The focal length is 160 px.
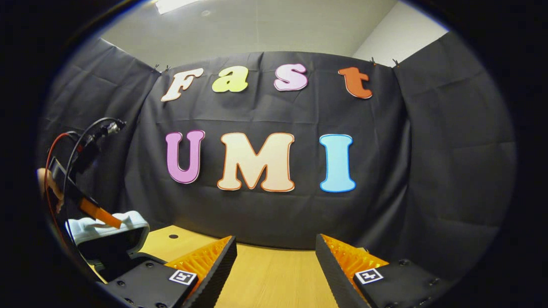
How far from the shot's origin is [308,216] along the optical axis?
651 mm

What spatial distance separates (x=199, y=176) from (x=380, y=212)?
0.946 meters

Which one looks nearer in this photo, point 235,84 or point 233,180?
point 233,180

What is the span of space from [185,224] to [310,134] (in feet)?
2.809

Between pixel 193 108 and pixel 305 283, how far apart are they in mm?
1087

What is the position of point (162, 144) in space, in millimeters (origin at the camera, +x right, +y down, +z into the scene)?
(-657, -74, 778)

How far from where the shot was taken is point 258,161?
71.6cm

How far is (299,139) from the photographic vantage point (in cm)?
72.6

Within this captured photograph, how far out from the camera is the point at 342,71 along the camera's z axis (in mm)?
787

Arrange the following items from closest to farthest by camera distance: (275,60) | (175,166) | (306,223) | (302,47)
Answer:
(306,223) < (175,166) < (275,60) < (302,47)

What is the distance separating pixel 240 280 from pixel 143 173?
0.897m

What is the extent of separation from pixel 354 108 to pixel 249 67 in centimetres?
66.5

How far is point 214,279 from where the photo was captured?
70 millimetres

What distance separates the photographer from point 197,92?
0.836 m

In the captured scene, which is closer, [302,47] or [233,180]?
[233,180]

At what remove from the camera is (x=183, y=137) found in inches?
30.33

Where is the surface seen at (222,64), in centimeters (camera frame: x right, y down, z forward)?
(-34.6, -68.3, 87.6)

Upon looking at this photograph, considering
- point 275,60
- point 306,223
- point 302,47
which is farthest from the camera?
point 302,47

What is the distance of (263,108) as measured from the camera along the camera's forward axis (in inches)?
30.49

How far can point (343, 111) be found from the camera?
0.740m

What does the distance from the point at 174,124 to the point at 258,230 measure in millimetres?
803

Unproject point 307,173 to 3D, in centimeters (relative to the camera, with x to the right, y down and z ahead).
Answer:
(14.7, 9.5, 69.1)

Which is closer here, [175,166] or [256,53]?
[175,166]
